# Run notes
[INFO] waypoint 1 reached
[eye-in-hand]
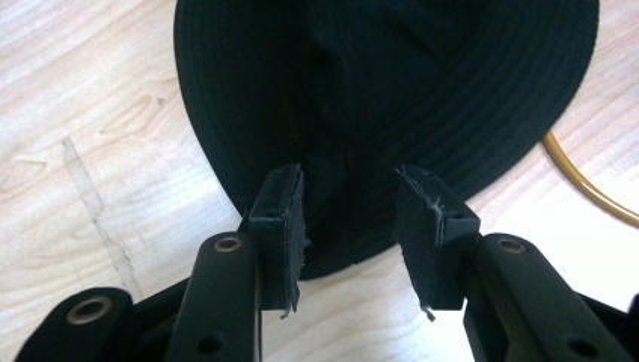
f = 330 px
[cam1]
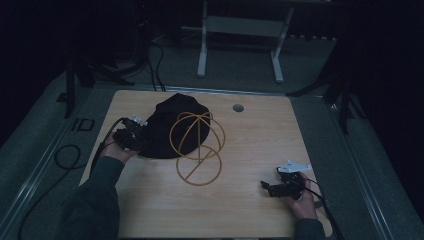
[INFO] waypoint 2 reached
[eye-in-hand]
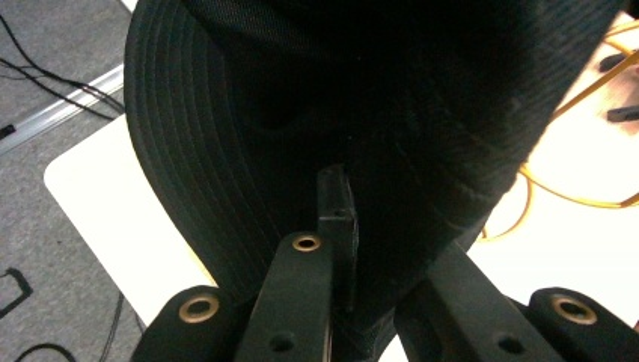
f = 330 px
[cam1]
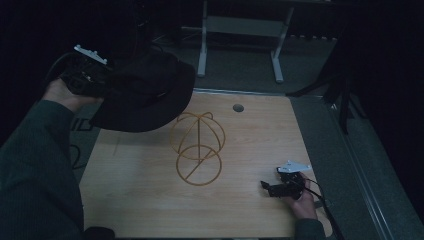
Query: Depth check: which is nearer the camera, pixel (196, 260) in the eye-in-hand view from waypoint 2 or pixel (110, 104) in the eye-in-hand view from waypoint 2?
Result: The closer one is pixel (196, 260) in the eye-in-hand view from waypoint 2.
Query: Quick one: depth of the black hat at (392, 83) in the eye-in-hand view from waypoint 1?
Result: The depth is 173 millimetres.
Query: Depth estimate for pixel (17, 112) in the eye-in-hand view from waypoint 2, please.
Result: About 1062 millimetres.
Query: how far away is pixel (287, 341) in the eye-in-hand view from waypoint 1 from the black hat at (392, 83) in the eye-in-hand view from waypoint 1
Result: Around 144 millimetres, point to point.
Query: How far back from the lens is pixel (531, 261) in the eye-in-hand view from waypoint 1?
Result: Roughly 66 millimetres from the viewpoint.
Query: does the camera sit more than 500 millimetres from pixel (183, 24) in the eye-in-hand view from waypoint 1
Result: No.
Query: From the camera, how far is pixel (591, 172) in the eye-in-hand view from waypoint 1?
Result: Roughly 169 millimetres.
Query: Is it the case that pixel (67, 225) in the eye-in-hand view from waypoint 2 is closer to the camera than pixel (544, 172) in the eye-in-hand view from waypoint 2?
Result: No.
